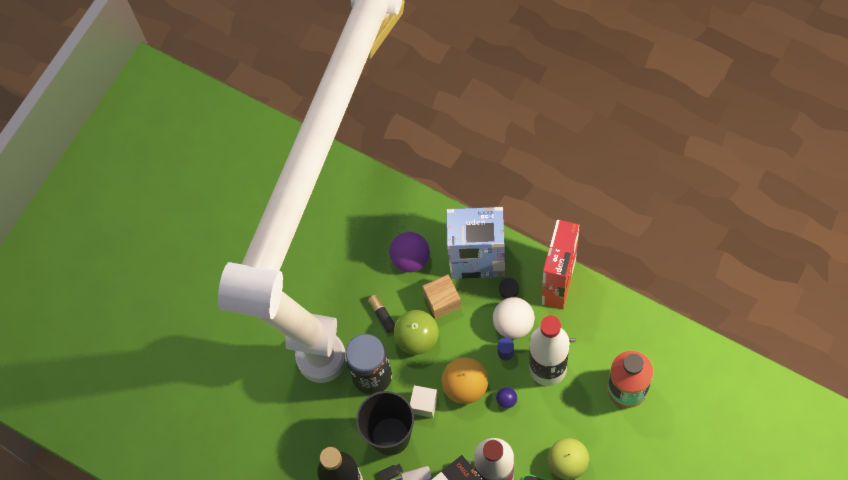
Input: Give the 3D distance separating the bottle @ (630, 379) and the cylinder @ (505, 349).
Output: 0.22 meters
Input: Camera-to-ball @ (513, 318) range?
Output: 2.51 meters
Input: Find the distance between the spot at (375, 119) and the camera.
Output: 3.46 meters
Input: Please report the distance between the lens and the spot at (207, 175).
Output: 2.69 meters
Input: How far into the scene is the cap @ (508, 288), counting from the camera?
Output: 2.57 meters
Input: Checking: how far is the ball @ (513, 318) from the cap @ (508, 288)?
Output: 0.08 meters
